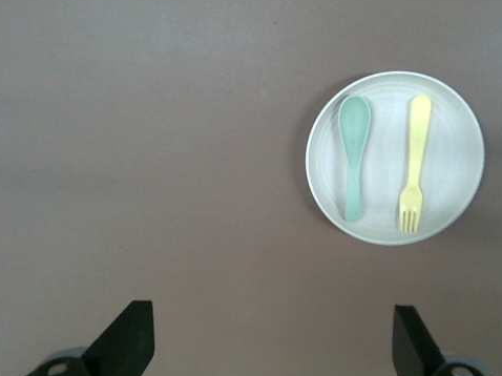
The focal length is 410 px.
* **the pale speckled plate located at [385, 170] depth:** 48.6 cm
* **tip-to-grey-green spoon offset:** 7.3 cm to the right, then 5.7 cm up, then 31.4 cm forward
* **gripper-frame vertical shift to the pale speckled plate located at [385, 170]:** 3.7 cm up
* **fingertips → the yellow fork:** 35.1 cm
